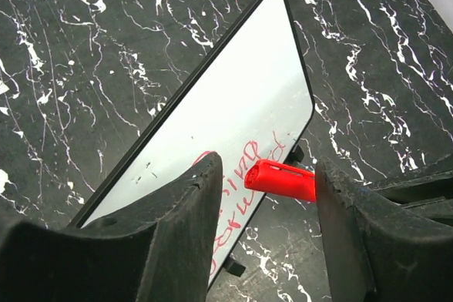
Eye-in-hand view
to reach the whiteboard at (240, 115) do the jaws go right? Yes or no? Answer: no
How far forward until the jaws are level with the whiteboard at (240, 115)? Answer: 122 millimetres in the pointing direction.
